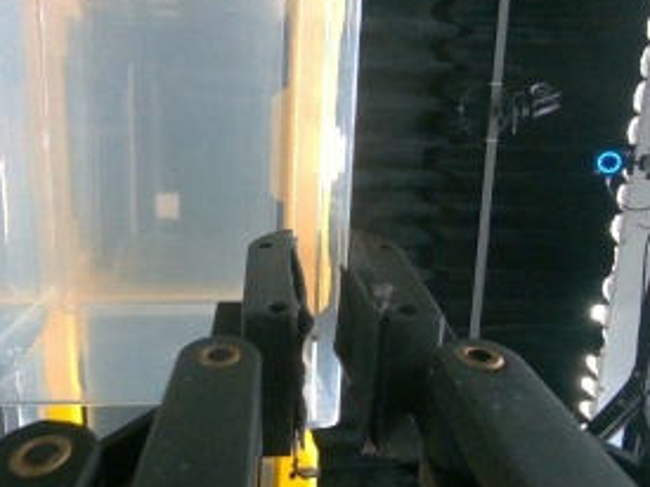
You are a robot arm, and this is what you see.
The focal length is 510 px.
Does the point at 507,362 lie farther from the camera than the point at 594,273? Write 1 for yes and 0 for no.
0
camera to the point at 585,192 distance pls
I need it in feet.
About 8.5 ft.
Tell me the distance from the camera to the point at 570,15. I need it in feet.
About 7.9 ft.
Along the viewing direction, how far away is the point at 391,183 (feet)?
About 7.6 ft.
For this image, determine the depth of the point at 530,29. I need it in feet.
About 7.8 ft.
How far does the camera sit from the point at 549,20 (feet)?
About 7.8 ft.
